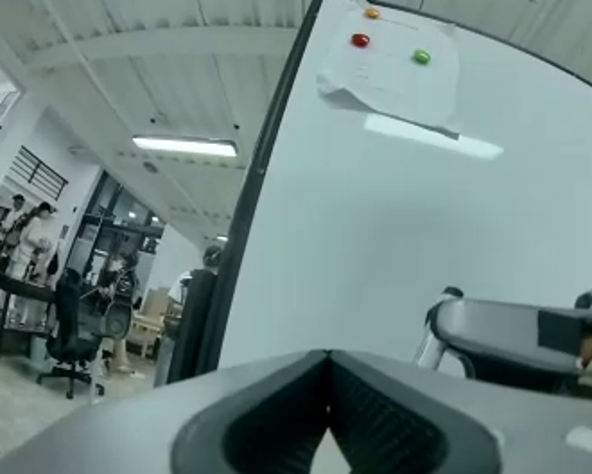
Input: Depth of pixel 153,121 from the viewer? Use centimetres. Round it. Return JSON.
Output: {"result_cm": 270}
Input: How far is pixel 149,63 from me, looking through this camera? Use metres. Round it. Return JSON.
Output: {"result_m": 1.97}
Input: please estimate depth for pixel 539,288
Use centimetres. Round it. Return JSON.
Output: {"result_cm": 23}
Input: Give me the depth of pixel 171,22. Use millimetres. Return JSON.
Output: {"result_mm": 1582}
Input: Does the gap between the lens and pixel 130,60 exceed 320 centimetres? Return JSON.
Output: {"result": false}
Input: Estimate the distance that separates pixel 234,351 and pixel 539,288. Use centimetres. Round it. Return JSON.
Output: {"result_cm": 33}
